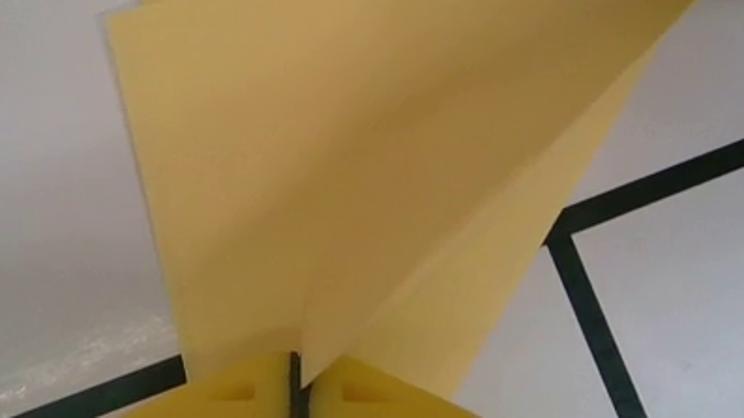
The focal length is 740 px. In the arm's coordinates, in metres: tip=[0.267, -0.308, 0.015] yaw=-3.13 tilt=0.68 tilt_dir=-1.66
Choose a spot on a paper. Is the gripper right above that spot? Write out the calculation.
Paper: at (381, 57)
Going straight down, the gripper lands at: (294, 383)
Error right in the picture ≈ 0.013 m
Error up in the picture ≈ 0.047 m
Picture right, in the arm's axes = (cos(yaw), sin(yaw)) = (cos(-3.13), sin(-3.13)) = (-1.000, -0.012)
Picture up, in the arm's axes = (-sin(yaw), cos(yaw)) = (0.012, -1.000)
Move = error right × picture right + error up × picture up = 0.013 × (-1.000, -0.012) + 0.047 × (0.012, -1.000) = (-0.012, -0.047) m
New position = tip + move = (0.267, -0.308) + (-0.012, -0.047) = (0.255, -0.355) m
Distance to move = √((-0.012)² + (-0.047)²) = 0.049 m
Lined up (within 0.02 m)? 0.049 ≥ 0.02, so no
